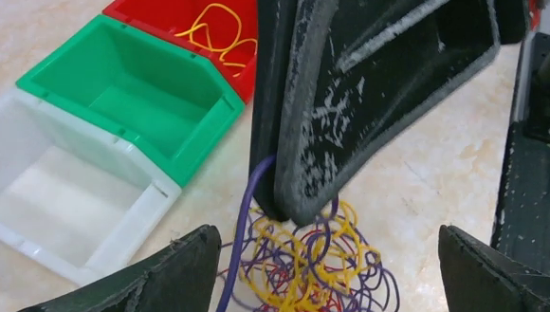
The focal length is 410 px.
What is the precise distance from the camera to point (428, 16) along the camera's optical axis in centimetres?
11.8

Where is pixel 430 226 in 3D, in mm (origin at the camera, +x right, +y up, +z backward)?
(166, -75, -419)

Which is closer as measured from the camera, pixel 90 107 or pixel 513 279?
pixel 513 279

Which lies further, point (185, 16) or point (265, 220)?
point (185, 16)

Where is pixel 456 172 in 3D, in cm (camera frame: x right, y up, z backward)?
(21.2, -1.8, -45.5)

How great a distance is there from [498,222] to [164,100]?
41.2 centimetres

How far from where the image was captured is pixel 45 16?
1.981ft

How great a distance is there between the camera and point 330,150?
0.099 metres

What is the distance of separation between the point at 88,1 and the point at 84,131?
305 millimetres

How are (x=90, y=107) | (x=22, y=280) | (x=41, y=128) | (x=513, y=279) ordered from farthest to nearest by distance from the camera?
(x=90, y=107) > (x=41, y=128) > (x=22, y=280) > (x=513, y=279)

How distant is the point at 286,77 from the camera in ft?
0.313

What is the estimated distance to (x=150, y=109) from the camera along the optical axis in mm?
510

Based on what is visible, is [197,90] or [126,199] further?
[197,90]

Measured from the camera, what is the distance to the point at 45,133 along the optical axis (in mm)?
458

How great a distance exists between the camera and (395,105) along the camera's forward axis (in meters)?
0.113

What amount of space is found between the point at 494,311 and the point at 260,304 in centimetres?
31.6

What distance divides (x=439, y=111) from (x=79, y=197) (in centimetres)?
42.5

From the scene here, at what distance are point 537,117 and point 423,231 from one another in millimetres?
225

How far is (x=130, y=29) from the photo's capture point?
0.471m

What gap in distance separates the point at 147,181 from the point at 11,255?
14.5 centimetres

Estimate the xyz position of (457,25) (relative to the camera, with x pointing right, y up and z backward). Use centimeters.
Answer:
(5.5, 3.9, -11.9)

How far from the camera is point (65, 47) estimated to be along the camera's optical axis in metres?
0.457

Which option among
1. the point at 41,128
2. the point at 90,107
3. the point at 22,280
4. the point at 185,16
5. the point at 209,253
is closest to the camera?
the point at 209,253
